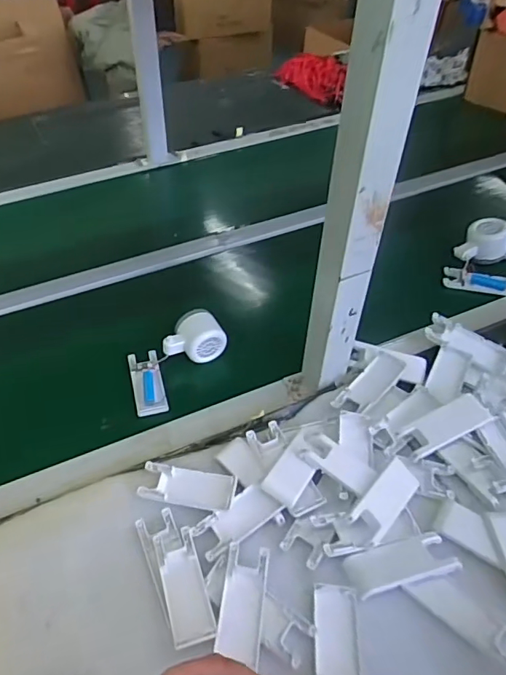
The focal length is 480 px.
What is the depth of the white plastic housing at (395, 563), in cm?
45.8
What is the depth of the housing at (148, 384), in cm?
64.5
